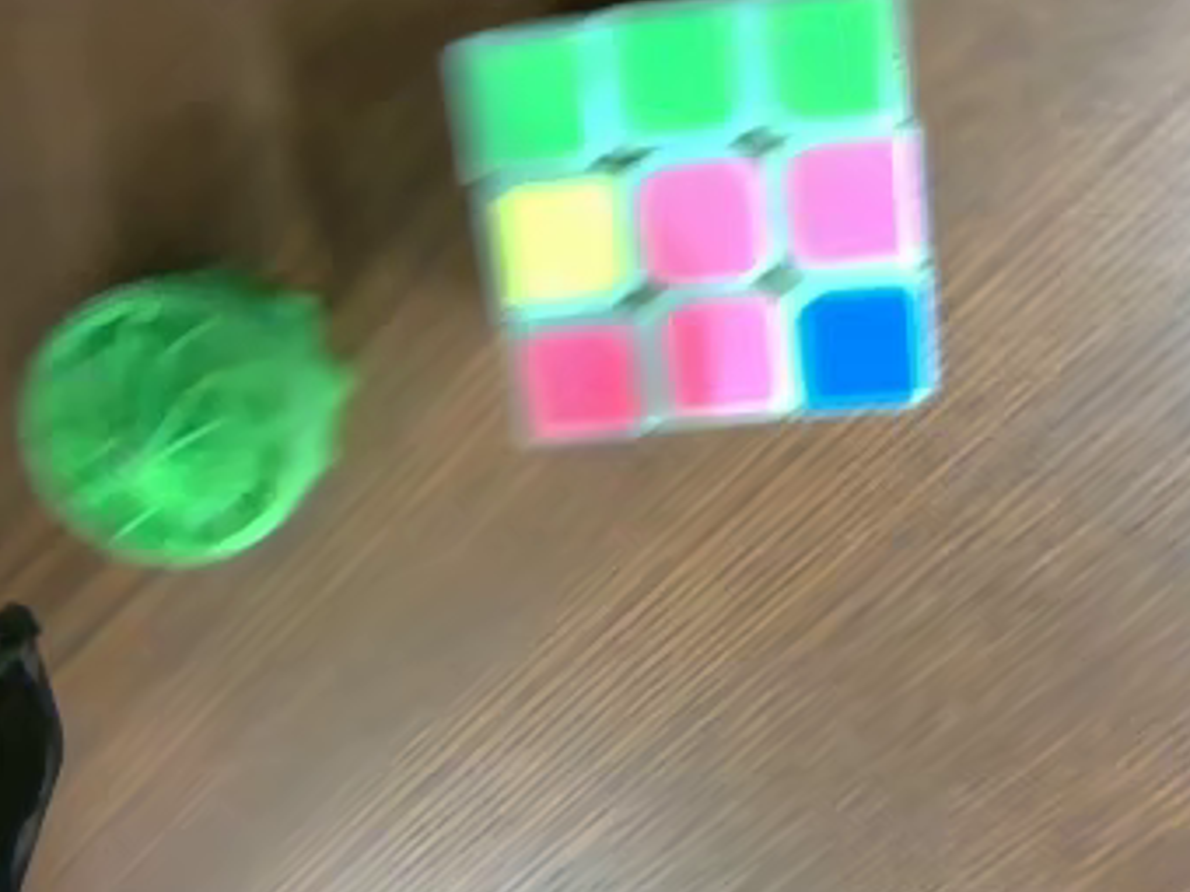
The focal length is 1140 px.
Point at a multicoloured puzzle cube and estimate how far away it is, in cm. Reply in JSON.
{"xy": [687, 127], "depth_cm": 14.8}
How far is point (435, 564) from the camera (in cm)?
22.9
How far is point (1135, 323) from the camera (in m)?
0.202
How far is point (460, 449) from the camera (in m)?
0.222
